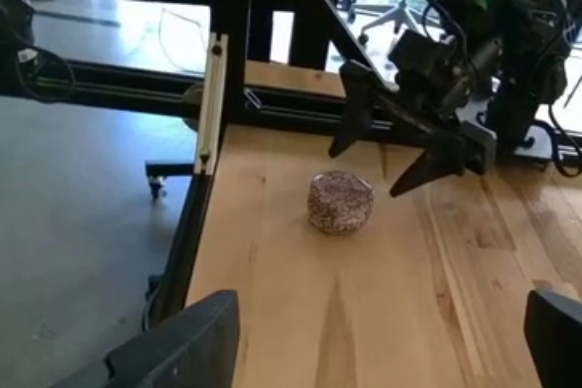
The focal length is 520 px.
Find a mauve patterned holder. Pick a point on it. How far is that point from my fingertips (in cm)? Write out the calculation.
Where the fingertips would meet: pixel (393, 308), depth: about 10.9 cm
Mauve patterned holder: pixel (342, 193), depth: about 49.4 cm
Ahead = object depth - fingertip depth = 49.4 - 10.9 = 38.5 cm
Right of the fingertips: about -1.2 cm
Down from the fingertips: about -4.4 cm
Total distance = sqrt(ahead^2 + right^2 + down^2) = sqrt(38.5^2 + (-1.2)^2 + (-4.4)^2) = 38.8 cm
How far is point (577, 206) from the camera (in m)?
0.62
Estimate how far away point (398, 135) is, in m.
0.65
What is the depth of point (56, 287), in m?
1.39
